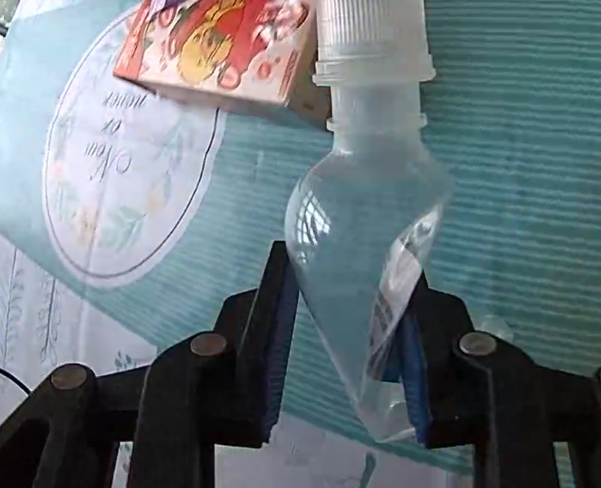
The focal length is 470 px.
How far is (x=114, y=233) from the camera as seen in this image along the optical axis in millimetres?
291

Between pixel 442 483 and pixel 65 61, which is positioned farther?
pixel 65 61

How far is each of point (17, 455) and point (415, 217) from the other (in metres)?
0.086

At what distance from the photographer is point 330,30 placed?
99 mm

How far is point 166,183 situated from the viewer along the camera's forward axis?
269 mm

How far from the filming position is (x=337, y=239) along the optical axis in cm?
9.5

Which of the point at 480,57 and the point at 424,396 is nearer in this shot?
the point at 424,396

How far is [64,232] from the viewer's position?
0.325m

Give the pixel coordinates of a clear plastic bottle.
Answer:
(370, 199)

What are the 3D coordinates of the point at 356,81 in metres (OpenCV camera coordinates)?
(0.012, -0.035, 0.097)

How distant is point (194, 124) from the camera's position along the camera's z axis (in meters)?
0.261

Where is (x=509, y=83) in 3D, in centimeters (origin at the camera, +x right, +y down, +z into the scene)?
(8.7, -6.4, 17.2)

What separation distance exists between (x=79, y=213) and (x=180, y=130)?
0.113 meters

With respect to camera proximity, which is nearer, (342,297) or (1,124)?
(342,297)

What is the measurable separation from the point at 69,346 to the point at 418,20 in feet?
1.054

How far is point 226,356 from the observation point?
82 millimetres

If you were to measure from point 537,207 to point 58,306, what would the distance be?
1.059ft

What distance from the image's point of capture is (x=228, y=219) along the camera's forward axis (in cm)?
24.1
